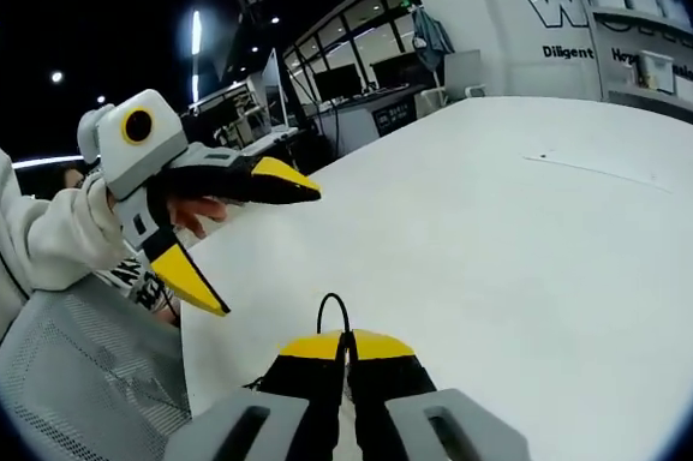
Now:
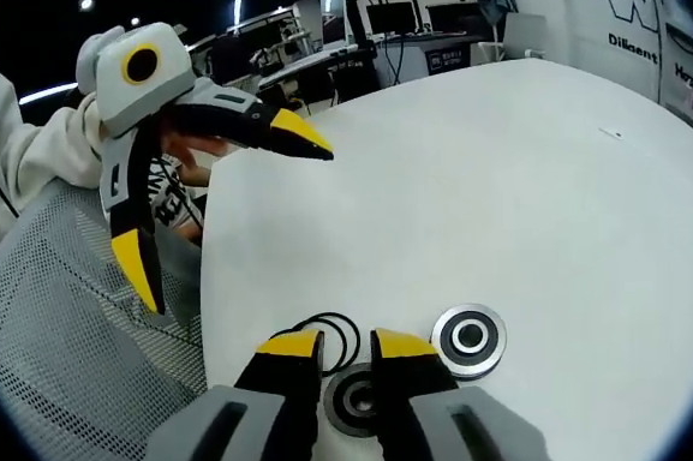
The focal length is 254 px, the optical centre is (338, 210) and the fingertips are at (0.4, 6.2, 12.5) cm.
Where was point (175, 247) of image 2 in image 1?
[158, 328]
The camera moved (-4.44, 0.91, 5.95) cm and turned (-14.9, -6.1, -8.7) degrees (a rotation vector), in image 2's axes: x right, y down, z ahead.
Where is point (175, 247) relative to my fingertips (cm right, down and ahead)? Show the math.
In image 1: (158, 328)
Lens distortion: too large to triangulate
Depth ≈ 24.3 cm
Right of the camera ≈ -18.4 cm
Down from the camera ≈ 4.2 cm
Offset = (right, down, depth) - fingertips = (-18.4, 4.2, 24.3) - (0.4, 6.2, 12.5) = (-18.8, -2.0, 11.8) cm
Would the fingertips close on that exact spot? no
